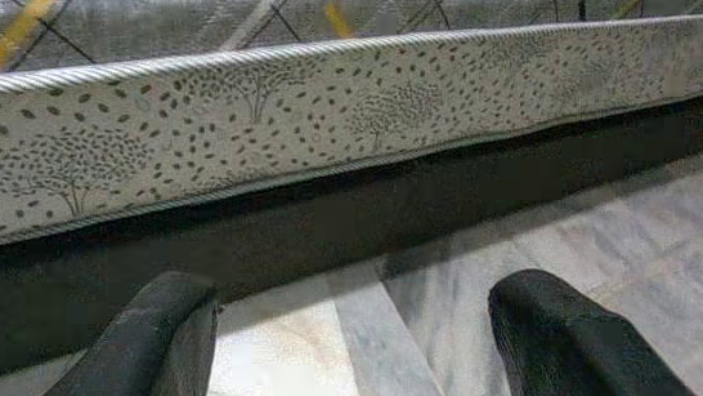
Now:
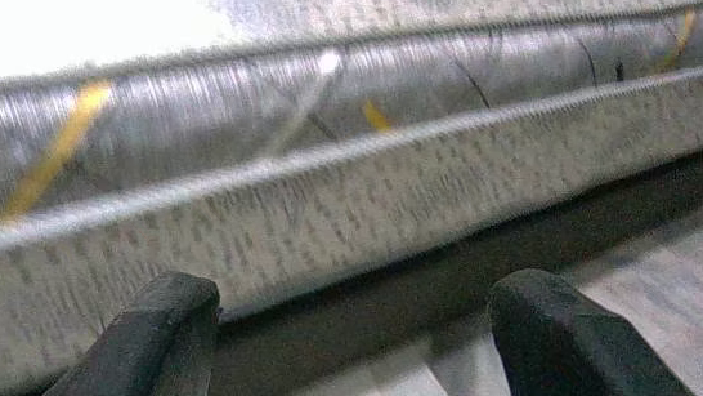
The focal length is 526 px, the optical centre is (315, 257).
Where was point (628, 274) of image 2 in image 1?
[582, 220]
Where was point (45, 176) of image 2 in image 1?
[21, 28]
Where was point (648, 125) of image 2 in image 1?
[610, 69]
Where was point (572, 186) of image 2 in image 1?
[530, 120]
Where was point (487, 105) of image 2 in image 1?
[446, 22]
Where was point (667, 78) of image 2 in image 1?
[630, 21]
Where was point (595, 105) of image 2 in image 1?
[556, 39]
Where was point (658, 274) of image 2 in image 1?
[609, 222]
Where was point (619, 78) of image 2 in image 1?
[582, 15]
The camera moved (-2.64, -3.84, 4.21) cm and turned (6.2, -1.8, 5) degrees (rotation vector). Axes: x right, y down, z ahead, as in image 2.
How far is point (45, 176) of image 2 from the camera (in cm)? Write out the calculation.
Same point in image 1: (21, 28)
Lens distortion: small
Without the rotation = (21, 28) rotated by (-6.2, 1.8, -5) degrees = (37, 120)
Shift in y = 120 - 176 = -56 px
Pixels from centre = 120 - 257 = -137 px
Depth = (focal length * move down - pixels from centre * move ahead) / shift = (526 * (-3.84) - (-137) * 4.21) / (-56) = (-2019.84 - (-576.77)) / (-56) = -1443.07 / (-56) = 25.8 cm
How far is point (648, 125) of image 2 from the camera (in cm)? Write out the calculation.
Same point in image 1: (610, 69)
Lens distortion: small
Without the rotation = (610, 69) rotated by (-6.2, 1.8, -5) degrees = (606, 103)
Shift in x = 606 - 648 = -42 px
Pixels from centre = 606 - 315 = 291 px
Depth = (focal length * move right - pixels from centre * move ahead) / shift = (526 * (-2.64) - 291 * 4.21) / (-42) = (-1388.64 - 1225.11) / (-42) = -2613.75 / (-42) = 62.2 cm
